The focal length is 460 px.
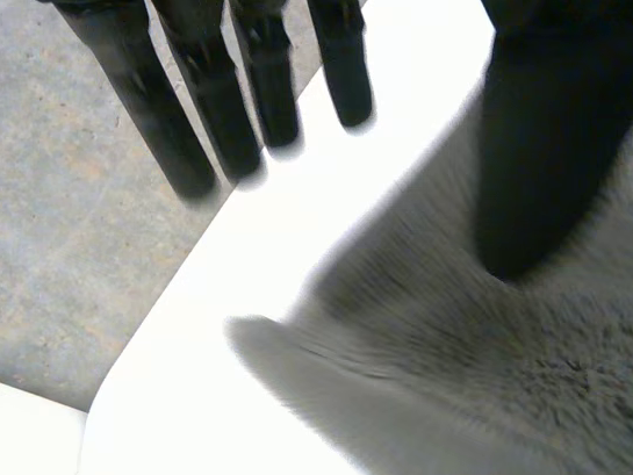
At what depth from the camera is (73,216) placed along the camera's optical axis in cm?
52.4

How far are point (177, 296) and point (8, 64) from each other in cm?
29.1

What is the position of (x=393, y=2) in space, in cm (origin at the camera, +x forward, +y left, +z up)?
(52.8, -9.0, 27.6)

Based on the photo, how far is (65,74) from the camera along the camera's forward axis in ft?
1.605

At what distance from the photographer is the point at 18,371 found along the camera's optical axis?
543mm

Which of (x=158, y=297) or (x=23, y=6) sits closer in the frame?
(x=23, y=6)

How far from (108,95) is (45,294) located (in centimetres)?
23.7

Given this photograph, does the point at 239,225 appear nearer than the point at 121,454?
No

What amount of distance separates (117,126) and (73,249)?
150mm

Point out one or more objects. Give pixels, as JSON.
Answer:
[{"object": "towel", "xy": [523, 393]}]

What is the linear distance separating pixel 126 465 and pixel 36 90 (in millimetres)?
381

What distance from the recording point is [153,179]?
21.48 inches

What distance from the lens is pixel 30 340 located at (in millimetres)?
540

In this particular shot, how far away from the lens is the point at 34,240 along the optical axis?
51.6cm

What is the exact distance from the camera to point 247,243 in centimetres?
46.6

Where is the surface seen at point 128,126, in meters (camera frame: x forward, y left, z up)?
(0.522, 0.212, 0.126)

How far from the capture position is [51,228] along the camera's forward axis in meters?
0.519
